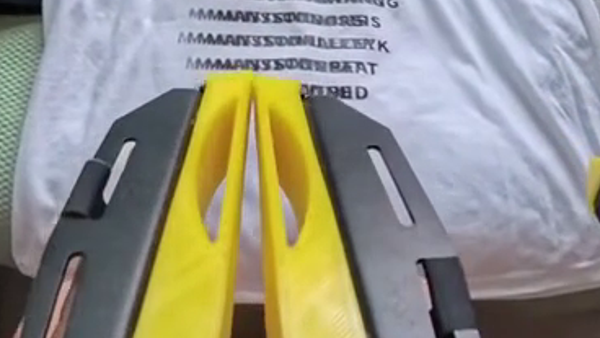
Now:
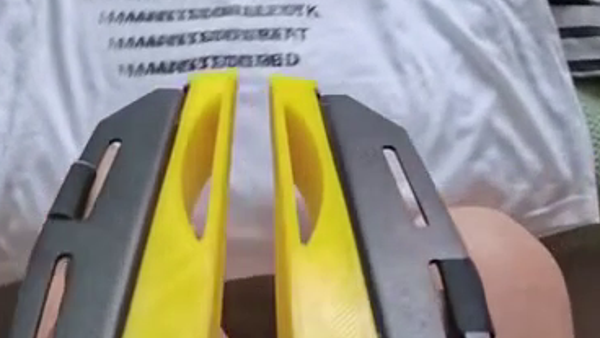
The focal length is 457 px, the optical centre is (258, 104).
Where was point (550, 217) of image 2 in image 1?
[593, 271]
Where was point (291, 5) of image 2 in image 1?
[362, 39]
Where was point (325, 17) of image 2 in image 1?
[395, 53]
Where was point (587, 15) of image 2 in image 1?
out of view
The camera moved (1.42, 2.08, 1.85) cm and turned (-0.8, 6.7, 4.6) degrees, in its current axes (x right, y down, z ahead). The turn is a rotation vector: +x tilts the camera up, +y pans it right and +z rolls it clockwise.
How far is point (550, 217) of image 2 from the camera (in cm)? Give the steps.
In image 1: (593, 271)
Lens distortion: too large to triangulate
Depth by eye ~ 36.4 cm
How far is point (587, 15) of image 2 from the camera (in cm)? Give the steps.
In image 1: out of view, so can't triangulate
Depth by eye ~ 39.2 cm
